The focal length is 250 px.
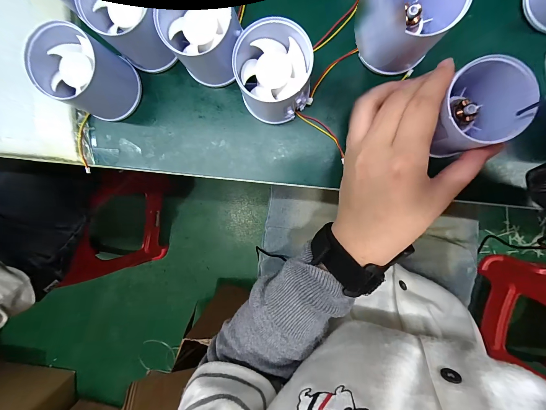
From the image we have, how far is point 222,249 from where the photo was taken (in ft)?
3.218

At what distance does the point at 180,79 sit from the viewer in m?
0.212

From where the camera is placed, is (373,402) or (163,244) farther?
(163,244)

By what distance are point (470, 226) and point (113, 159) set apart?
1.659 feet

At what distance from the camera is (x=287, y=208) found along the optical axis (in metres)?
0.410

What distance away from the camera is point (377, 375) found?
18.1 centimetres

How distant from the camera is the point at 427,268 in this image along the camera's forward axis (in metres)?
0.385

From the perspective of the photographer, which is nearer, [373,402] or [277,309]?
[373,402]

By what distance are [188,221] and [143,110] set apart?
78.9cm

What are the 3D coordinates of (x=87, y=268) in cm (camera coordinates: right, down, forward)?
(-45.9, 15.7, 60.5)

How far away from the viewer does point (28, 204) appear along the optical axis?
1.481ft

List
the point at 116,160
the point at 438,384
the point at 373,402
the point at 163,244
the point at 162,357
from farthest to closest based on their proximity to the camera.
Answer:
the point at 162,357 → the point at 163,244 → the point at 116,160 → the point at 438,384 → the point at 373,402

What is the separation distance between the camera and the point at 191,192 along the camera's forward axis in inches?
37.38

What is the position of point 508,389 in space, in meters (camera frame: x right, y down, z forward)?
(0.165, 0.129, 0.182)

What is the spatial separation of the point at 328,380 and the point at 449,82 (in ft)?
0.716

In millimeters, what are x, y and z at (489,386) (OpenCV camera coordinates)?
(149, 125, 179)

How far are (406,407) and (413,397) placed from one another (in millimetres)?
10

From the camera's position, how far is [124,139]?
0.717 ft

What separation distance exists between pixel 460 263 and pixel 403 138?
13.43 inches

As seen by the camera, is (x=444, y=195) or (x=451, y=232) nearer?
(x=444, y=195)

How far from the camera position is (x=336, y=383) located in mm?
185

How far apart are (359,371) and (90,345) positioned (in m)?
1.283

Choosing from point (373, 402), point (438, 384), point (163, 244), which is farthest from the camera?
point (163, 244)
